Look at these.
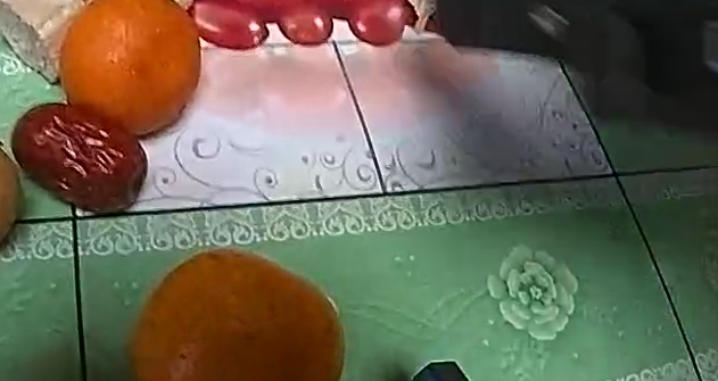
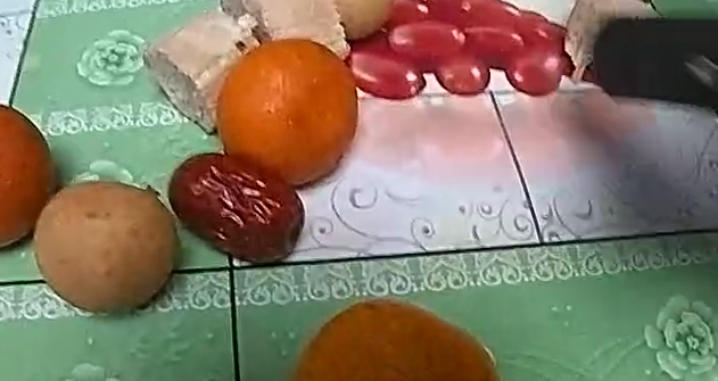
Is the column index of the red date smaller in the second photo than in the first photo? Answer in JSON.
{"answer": "no"}
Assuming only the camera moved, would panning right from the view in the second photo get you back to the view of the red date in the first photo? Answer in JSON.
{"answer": "yes"}
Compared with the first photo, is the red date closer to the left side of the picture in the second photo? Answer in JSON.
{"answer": "no"}
